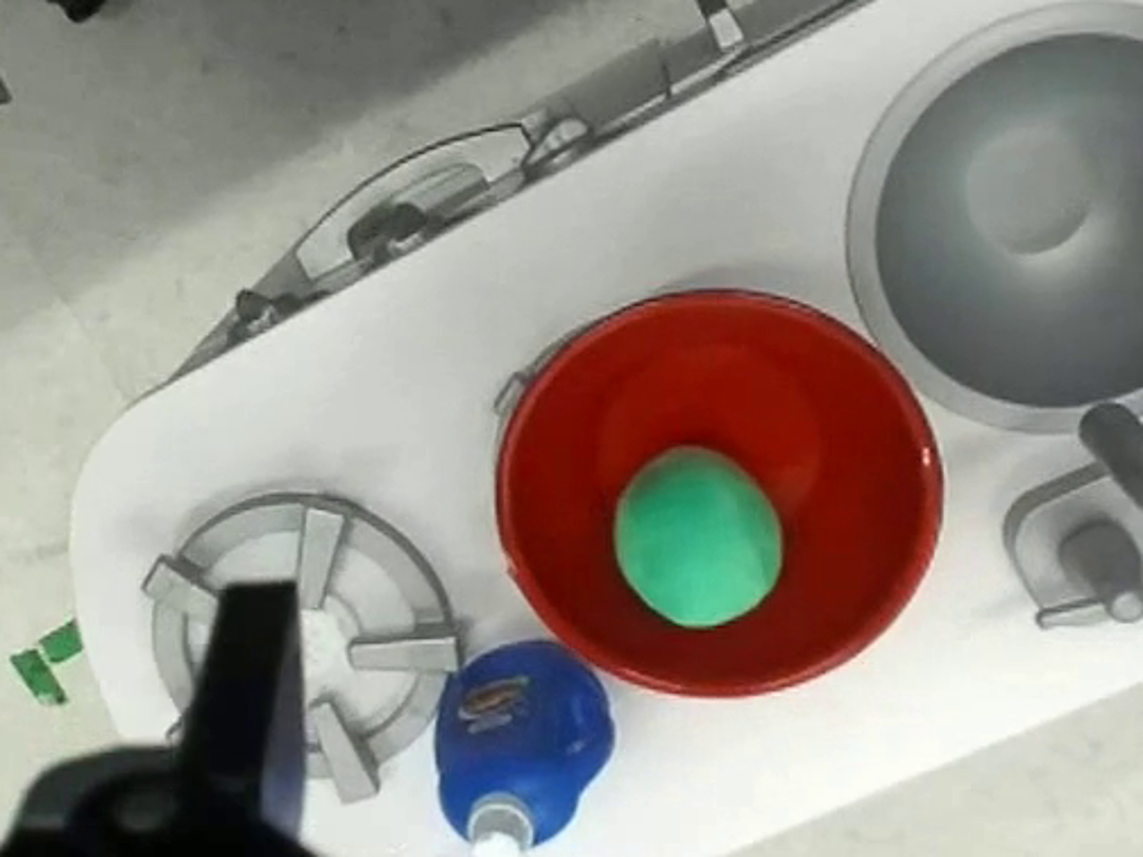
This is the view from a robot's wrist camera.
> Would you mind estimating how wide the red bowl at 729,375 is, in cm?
16.5 centimetres
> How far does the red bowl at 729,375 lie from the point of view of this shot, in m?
0.659 metres
